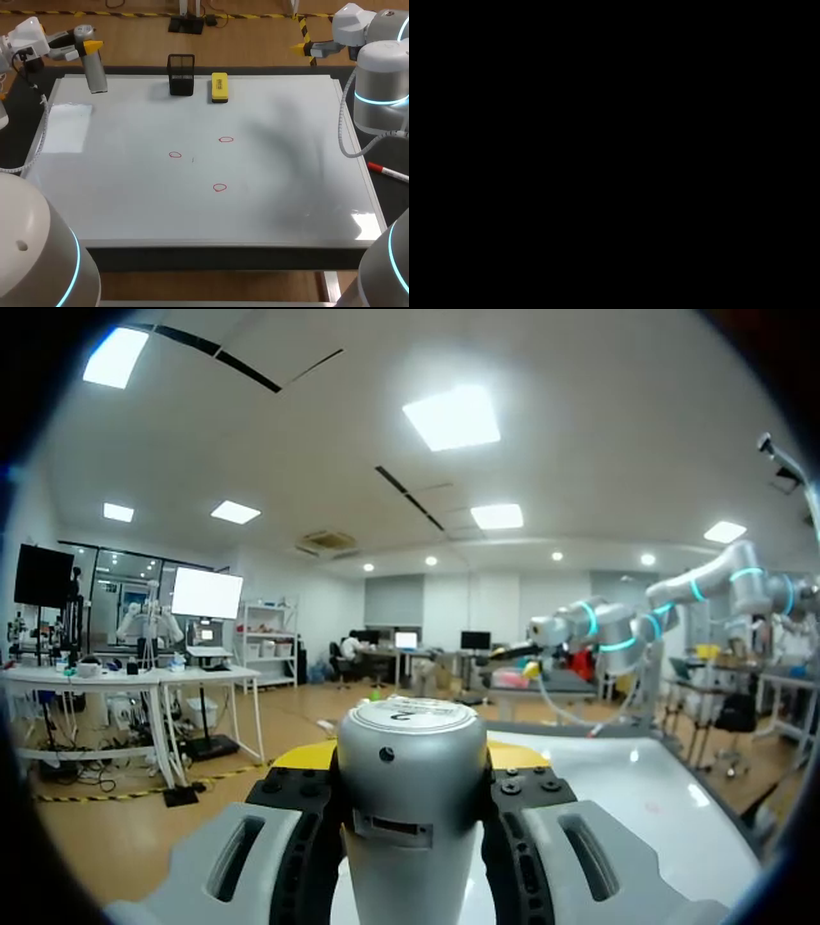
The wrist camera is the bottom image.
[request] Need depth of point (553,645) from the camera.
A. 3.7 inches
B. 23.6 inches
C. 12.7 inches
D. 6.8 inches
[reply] B.
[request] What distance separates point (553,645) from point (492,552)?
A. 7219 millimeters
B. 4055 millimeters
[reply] B.
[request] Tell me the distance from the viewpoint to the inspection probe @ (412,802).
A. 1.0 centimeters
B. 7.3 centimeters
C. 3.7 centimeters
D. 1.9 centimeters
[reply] B.
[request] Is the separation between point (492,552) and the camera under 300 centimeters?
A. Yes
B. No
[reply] B.
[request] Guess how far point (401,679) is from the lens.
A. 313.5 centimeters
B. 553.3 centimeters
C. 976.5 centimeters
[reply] B.
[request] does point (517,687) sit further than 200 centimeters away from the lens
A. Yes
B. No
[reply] B.
